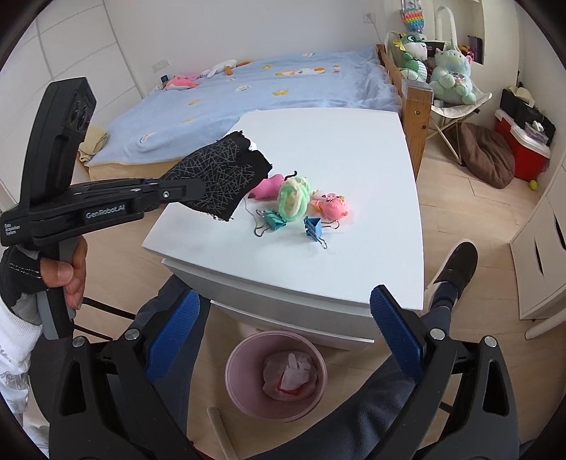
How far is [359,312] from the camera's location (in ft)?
0.675

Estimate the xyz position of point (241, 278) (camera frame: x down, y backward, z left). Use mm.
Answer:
(49, -211, 42)

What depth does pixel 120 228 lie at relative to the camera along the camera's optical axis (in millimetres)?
1122

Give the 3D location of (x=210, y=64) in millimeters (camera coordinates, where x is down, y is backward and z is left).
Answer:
(-1404, -1384, 619)

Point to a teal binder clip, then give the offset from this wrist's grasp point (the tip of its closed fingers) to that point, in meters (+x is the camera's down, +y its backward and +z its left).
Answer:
(272, 219), offset (-0.046, -0.103, 0.012)

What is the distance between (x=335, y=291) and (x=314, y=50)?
1597 millimetres

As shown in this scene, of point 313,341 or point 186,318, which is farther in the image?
point 313,341

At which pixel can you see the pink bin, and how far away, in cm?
(276, 375), 50.0 cm

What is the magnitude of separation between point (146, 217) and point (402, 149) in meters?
1.303

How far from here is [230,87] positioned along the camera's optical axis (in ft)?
3.306

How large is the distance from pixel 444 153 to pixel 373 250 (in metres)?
1.224

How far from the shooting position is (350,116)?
363 mm

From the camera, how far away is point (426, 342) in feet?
0.202

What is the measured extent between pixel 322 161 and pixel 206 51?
183.1 cm

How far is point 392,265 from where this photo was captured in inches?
7.18

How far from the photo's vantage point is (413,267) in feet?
0.576

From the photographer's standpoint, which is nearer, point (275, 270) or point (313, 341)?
point (275, 270)

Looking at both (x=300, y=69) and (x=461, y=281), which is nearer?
(x=461, y=281)

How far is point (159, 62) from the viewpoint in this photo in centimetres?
139.5
